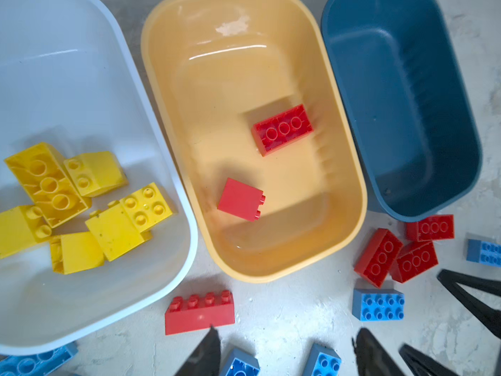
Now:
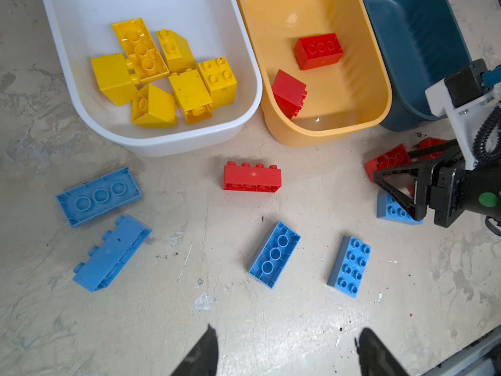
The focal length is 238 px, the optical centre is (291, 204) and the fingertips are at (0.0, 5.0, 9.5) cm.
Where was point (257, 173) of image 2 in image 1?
[204, 315]
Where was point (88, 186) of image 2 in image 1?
[10, 359]
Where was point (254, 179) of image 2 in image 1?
[201, 322]
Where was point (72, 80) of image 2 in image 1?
out of view
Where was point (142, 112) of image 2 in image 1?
[61, 263]
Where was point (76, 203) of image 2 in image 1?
out of view
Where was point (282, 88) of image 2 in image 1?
[231, 202]
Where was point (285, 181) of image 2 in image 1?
[245, 296]
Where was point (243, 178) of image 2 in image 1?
[189, 324]
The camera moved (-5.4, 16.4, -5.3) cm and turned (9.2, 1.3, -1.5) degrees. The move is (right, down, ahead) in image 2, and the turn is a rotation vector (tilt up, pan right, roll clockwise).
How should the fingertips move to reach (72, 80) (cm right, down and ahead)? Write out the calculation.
Same point in image 1: out of view, so can't triangulate
Depth by eye ≈ 19.2 cm
Right of the camera ≈ -17.7 cm
Down from the camera ≈ -9.4 cm
From the fingertips = (right, down, depth) - fingertips = (-17.7, -9.4, 19.2) - (0.0, 5.0, 9.5) = (-17.7, -14.4, 9.7) cm
Is that point where the fingertips would close? no
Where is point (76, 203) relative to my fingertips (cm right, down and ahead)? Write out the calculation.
Same point in image 1: out of view, so can't triangulate
Depth by eye ≈ 22.3 cm
Right of the camera = (x - centre x) * depth / focal length = (76 - 291) * 22.3 / 238 = -20.1 cm
Down from the camera = (y - centre y) * depth / focal length = (203 - 204) * 22.3 / 238 = -0.1 cm
From the fingertips = (right, down, depth) - fingertips = (-20.1, -0.1, 22.3) - (0.0, 5.0, 9.5) = (-20.1, -5.1, 12.8) cm
Is that point where the fingertips would close? no
